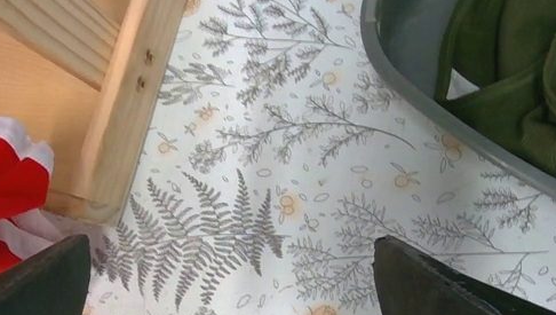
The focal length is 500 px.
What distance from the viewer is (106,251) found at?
1.227ft

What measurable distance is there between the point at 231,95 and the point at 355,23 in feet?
0.342

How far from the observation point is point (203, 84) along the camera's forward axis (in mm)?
388

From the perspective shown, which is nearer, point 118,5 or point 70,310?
point 70,310

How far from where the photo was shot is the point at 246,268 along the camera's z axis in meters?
0.349

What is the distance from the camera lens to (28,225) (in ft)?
0.948

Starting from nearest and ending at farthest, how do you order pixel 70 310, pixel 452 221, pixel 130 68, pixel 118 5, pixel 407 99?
pixel 70 310 < pixel 407 99 < pixel 452 221 < pixel 130 68 < pixel 118 5

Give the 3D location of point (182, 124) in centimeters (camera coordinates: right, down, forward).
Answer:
(-7.5, -2.6, 38.4)

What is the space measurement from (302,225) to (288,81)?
0.106 m

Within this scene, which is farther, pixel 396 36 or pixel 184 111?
pixel 184 111

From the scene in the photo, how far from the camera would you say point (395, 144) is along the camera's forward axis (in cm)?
34.7

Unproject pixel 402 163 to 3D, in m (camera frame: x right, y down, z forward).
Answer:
(0.082, 0.004, 0.343)

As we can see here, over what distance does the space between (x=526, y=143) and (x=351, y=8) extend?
0.535 ft

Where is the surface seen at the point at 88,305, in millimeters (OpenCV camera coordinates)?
(-147, 115, 368)

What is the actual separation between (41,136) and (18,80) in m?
0.061

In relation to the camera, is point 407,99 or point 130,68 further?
point 130,68

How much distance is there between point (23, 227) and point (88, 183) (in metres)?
0.056

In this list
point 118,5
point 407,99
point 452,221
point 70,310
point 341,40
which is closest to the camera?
point 70,310

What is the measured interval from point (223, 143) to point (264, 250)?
0.281ft

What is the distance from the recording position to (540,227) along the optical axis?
0.317m

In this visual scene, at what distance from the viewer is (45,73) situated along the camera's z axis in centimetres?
41.7

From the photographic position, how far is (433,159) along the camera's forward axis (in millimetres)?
339

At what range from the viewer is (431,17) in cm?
35.6
